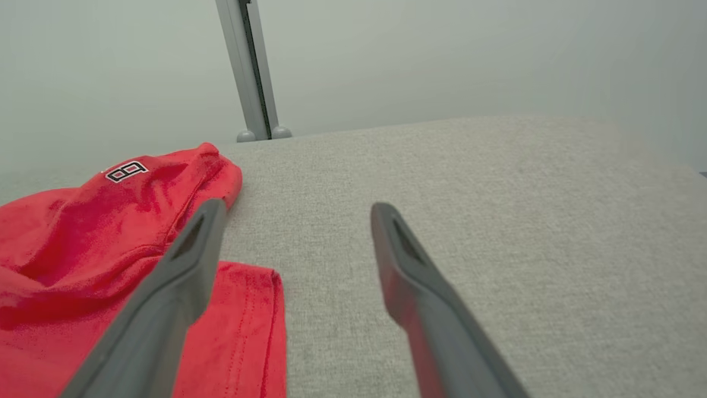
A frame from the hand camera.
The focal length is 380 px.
Tell me the distance between the camera and the garment at (45, 272). Report lengths in mm. Roughly is fine. Digits only. -> 213
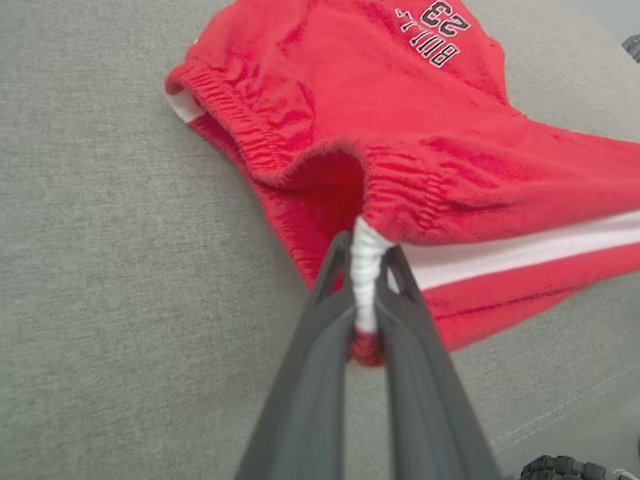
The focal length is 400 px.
Tell me the distance between the camera and the point at (84, 284). Report lengths in mm. Roughly is fine. Digits only. -> 175
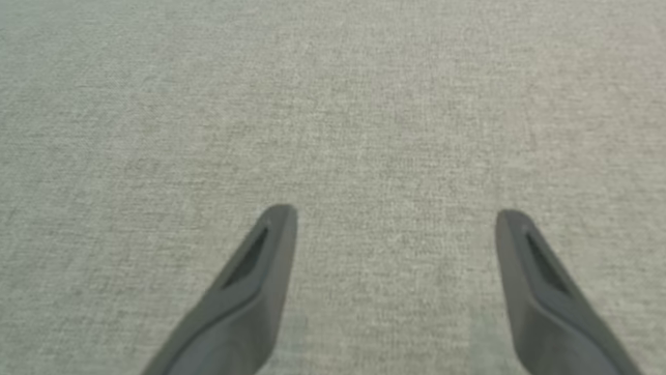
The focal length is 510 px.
Tell me the distance between the camera and the point at (185, 23). Report lengths in mm. Roughly is fine. Digits only. -> 254
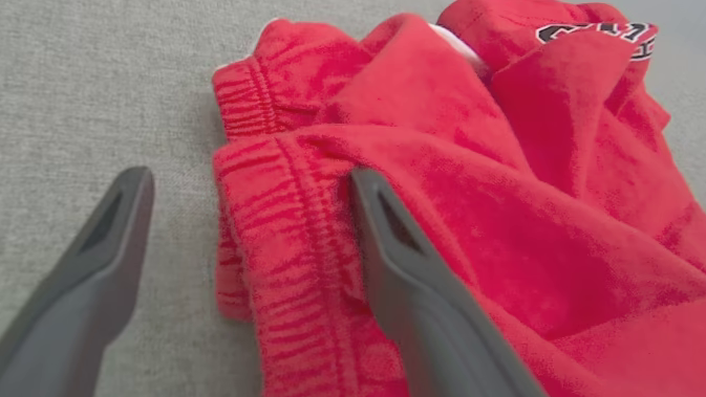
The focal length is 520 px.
Tell me the distance between the camera and the garment at (278, 246). Report lengths in mm. Roughly is fine. Digits only. -> 114
